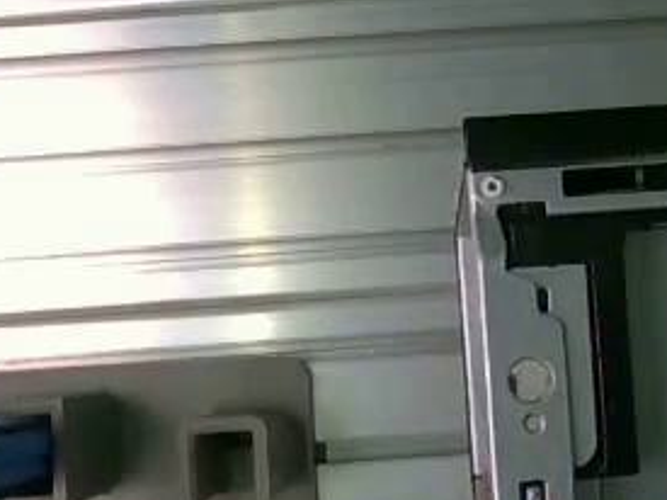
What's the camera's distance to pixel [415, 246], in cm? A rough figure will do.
About 38 centimeters from the camera.
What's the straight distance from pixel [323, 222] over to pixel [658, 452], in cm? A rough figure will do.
Around 20 centimeters.
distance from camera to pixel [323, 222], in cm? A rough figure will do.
Close to 38 centimeters.
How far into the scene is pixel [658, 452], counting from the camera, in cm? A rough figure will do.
Roughly 21 centimeters.
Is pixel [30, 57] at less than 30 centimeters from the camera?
Nope.
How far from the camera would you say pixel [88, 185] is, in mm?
Maybe 393 millimeters.
